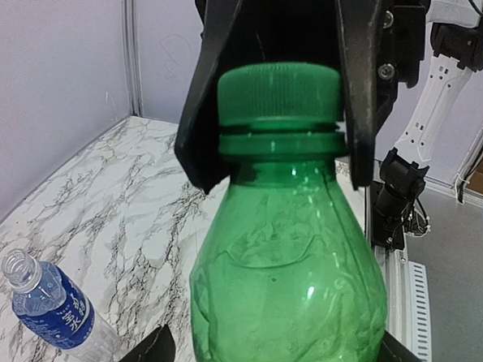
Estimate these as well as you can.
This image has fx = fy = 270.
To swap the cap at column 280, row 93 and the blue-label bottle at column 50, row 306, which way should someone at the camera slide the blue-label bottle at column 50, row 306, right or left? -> Right.
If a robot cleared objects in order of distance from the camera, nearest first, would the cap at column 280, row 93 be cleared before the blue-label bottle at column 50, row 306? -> Yes.
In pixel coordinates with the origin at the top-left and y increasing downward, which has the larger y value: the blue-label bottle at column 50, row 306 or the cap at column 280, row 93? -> The blue-label bottle.
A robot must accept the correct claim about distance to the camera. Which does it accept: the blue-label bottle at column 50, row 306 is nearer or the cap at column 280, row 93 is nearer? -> The cap is nearer.
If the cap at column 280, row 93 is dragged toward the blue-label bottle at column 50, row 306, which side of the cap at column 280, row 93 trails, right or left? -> Right.
